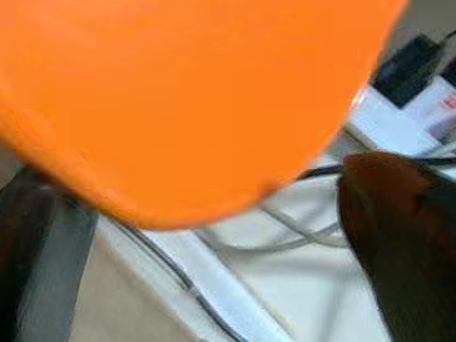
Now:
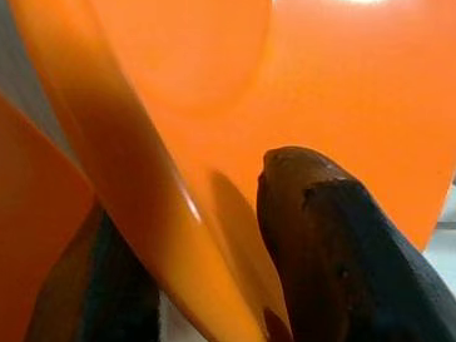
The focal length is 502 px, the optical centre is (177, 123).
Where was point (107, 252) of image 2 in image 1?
on the gripper
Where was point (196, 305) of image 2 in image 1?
moved
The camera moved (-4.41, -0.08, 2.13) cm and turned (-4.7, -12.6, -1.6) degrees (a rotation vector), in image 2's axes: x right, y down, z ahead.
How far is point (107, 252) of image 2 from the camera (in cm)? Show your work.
In image 1: it moves with the camera, so can't triangulate
Estimated depth ≈ 6.2 cm
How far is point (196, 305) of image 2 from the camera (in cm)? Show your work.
In image 1: it moved, so can't triangulate
Estimated depth ≈ 6.2 cm
